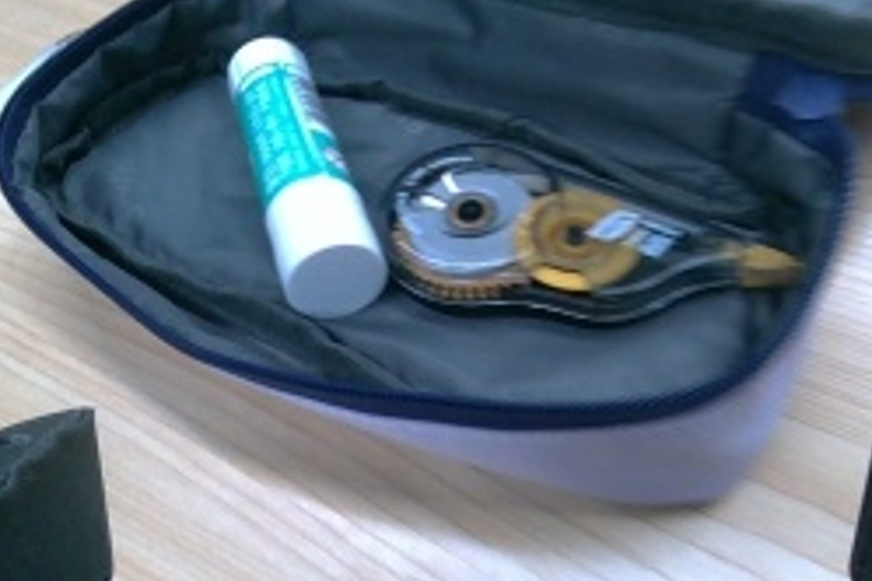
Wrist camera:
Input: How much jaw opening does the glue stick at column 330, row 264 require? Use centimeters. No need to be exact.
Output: 2 centimeters.
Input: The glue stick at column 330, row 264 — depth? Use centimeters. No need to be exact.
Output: 18 centimeters.
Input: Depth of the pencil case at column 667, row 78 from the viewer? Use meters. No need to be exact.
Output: 0.19 meters.
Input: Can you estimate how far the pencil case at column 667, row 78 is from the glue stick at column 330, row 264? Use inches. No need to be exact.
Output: 4 inches.
